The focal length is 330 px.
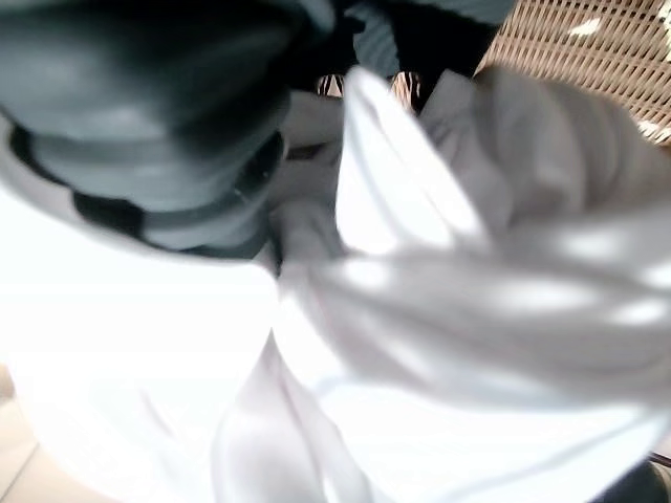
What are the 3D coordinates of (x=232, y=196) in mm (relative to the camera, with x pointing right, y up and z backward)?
(-18, 15, -68)

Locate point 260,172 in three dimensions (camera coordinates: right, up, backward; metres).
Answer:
(-0.012, 0.020, -0.069)

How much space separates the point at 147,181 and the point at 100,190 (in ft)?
0.035

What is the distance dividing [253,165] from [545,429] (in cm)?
8.7

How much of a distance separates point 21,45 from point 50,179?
0.093 feet

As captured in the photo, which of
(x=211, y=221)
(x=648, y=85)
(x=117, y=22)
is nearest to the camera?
(x=117, y=22)

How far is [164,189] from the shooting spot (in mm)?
60

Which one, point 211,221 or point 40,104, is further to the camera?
point 211,221

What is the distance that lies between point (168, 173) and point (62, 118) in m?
0.016

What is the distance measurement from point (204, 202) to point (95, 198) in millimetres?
22

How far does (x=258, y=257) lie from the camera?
0.249ft

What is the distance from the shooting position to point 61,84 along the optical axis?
0.144 ft

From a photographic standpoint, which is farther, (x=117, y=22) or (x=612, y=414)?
(x=612, y=414)

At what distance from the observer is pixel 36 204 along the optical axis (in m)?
0.065

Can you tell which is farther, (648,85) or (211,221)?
(648,85)

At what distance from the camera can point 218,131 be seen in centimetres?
5.7

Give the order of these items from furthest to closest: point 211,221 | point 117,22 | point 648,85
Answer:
1. point 648,85
2. point 211,221
3. point 117,22

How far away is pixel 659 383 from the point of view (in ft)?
0.263

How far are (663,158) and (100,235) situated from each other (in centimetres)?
14.5

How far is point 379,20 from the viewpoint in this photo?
12.9cm

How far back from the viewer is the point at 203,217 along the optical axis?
6.8 cm

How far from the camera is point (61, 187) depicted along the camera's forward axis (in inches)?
2.56

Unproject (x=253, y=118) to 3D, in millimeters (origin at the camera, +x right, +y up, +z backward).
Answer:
(-12, 27, -61)
